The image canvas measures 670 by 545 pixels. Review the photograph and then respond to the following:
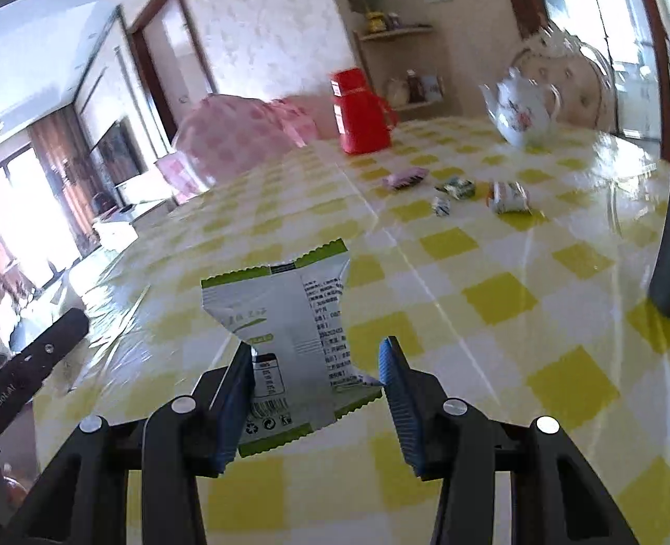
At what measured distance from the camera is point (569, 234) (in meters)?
0.298

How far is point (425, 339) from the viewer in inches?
9.81

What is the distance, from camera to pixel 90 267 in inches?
140.14

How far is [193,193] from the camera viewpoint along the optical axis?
1340mm

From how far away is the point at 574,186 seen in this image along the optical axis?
38.6 cm

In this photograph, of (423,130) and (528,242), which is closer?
(528,242)

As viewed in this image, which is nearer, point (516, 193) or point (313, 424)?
point (313, 424)

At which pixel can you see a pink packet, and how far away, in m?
(404, 178), 0.527 m

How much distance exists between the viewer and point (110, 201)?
4166mm

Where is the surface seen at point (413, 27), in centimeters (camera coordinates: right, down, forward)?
(37.6, -111.9, 113.4)

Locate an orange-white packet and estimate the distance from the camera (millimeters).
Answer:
(509, 196), 362 millimeters

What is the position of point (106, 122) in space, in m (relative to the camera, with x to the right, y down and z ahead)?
(-2.840, -1.875, 2.940)

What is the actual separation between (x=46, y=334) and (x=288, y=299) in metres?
0.144

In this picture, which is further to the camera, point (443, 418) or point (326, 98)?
point (326, 98)

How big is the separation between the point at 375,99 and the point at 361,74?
0.079m

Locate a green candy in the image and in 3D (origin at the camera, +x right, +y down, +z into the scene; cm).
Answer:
(458, 188), at (18.2, -12.1, 43.8)

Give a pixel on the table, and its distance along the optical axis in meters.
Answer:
(500,294), 0.263 meters

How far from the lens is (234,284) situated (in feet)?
0.349

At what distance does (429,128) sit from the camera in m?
0.901

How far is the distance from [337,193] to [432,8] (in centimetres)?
132.0

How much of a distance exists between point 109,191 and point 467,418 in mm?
5475
